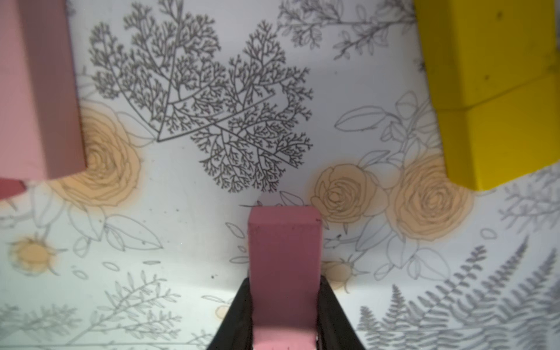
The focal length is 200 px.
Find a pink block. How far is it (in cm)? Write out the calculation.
Location: (284, 229)
Endpoints: (250, 278), (320, 278)
Size in pixels = 320 - 250 = 70 px
Physical size ~ 2.8 cm
Depth = focal length * physical size / size in pixels = 200 * 2.8 / 70 = 8.0 cm
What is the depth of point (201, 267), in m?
0.094
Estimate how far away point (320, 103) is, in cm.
7.7
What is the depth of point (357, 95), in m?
0.077
